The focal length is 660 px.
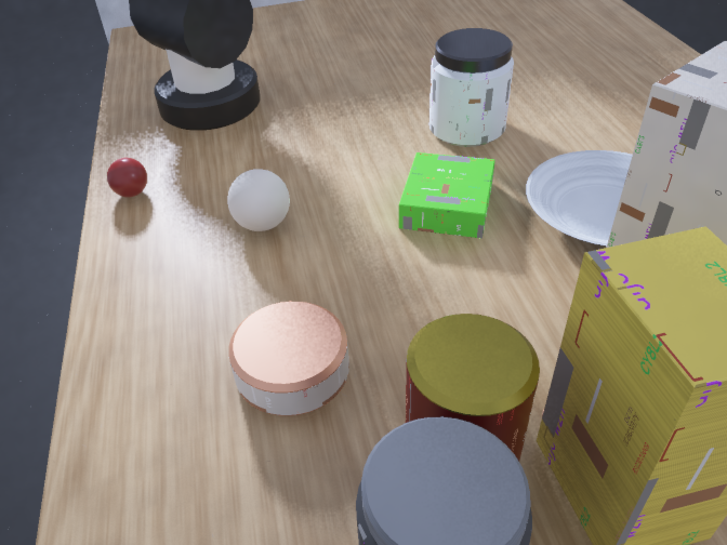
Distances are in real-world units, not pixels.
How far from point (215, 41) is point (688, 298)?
1.840 feet

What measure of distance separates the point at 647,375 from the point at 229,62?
57.7 centimetres

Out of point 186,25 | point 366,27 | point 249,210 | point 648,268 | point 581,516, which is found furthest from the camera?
point 366,27

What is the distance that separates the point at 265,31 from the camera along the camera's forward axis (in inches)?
37.27

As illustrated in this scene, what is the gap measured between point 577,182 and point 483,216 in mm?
121

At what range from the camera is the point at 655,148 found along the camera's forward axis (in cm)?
39.6

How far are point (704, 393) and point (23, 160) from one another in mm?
2030

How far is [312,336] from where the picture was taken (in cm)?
46.4

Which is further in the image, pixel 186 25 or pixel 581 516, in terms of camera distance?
pixel 186 25

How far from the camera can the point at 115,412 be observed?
18.22 inches

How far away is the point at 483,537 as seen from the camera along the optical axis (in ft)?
0.880

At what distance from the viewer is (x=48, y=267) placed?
1537 millimetres

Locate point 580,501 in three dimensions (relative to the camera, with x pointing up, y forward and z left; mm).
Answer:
(-133, 390, -125)

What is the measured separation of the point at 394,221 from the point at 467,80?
6.24 inches

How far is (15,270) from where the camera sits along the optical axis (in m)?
1.532

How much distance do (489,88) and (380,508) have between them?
47.9 centimetres

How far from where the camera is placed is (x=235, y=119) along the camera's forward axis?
29.57 inches

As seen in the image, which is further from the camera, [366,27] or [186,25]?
[366,27]

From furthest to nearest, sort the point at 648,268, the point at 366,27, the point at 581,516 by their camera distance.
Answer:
1. the point at 366,27
2. the point at 581,516
3. the point at 648,268

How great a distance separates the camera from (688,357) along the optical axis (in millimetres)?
276

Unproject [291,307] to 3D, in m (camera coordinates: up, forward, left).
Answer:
(-0.026, 0.486, 0.054)

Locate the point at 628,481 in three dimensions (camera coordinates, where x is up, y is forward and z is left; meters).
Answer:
(-0.103, 0.332, -0.129)
